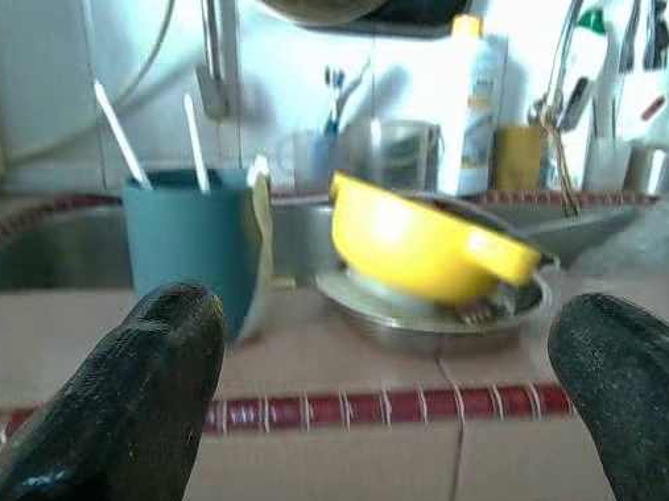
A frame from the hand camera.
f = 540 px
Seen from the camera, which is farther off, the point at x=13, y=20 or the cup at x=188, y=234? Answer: The point at x=13, y=20
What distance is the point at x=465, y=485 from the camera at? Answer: 0.273 m
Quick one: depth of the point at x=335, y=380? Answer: 0.277 m
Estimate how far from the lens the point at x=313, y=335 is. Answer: 0.325 m
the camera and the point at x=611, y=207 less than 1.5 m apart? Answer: Yes
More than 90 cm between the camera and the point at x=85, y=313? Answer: No
